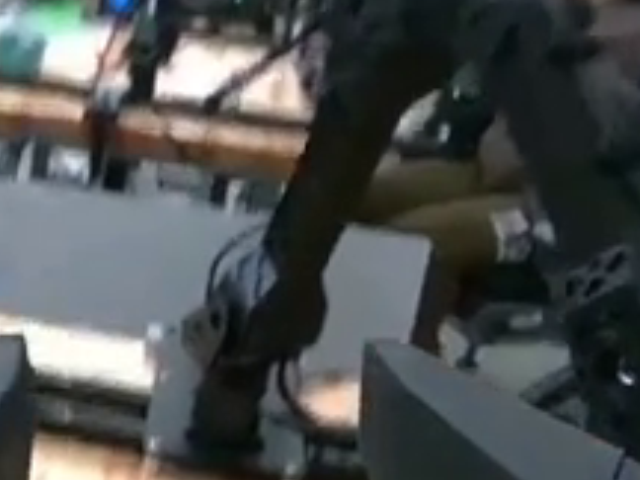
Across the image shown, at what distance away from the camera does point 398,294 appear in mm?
1827

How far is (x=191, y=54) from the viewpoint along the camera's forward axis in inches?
86.56

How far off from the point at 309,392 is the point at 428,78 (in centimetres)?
38.9

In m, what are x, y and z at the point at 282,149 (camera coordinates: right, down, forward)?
(-0.072, -0.163, 1.756)

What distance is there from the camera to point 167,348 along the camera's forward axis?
0.891 m

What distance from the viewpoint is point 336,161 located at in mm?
652

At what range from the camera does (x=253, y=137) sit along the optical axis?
180.0cm

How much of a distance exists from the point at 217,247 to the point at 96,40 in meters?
0.715

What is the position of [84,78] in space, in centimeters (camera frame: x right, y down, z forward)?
(-48.1, -33.1, 191.3)

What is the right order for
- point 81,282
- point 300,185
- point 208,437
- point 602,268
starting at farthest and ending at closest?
point 81,282
point 208,437
point 300,185
point 602,268

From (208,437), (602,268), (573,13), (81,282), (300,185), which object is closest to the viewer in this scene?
(602,268)

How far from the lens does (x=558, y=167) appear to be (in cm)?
50.3

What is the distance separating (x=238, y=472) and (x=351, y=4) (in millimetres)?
373

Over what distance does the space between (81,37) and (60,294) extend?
71.5 centimetres

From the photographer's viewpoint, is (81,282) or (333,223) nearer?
(333,223)

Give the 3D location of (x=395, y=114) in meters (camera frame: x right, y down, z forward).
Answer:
(0.045, -0.080, 0.629)

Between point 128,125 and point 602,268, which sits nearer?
point 602,268

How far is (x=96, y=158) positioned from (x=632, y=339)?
1.446 metres

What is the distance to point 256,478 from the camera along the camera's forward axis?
0.765m

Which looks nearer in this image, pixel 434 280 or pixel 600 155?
pixel 600 155

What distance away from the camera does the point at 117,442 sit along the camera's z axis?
764mm

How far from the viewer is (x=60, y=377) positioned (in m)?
0.810

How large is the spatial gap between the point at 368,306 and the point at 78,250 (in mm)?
541
